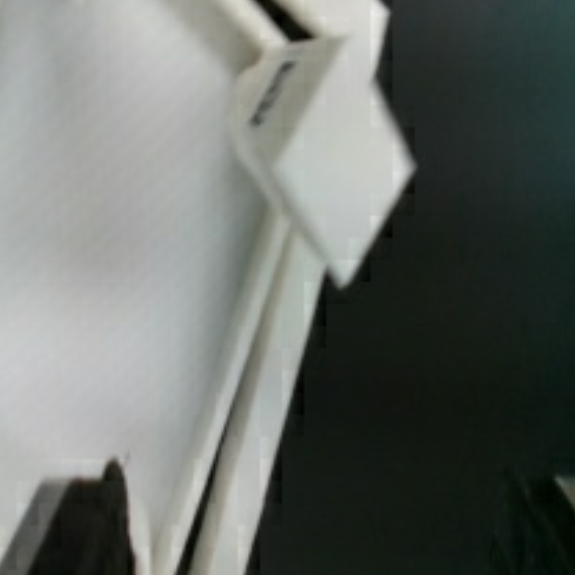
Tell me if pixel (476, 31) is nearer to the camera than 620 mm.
yes
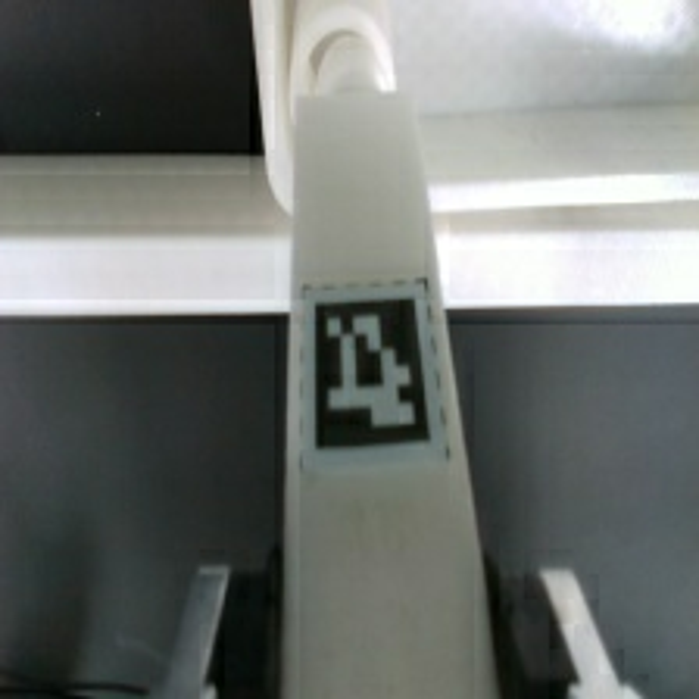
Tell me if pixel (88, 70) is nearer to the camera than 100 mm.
no
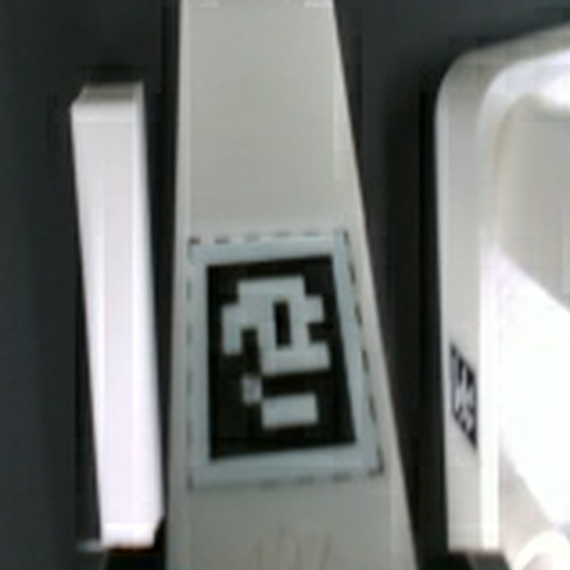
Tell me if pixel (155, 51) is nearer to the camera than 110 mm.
no
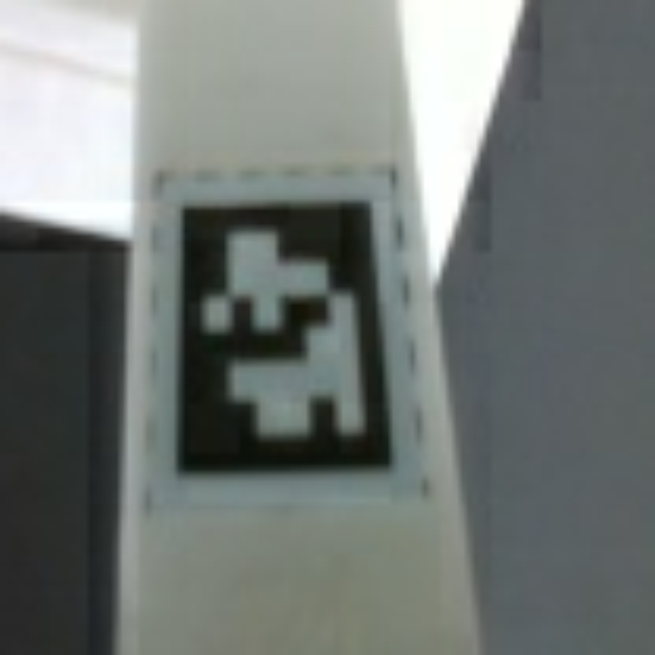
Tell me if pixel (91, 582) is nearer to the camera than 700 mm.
yes
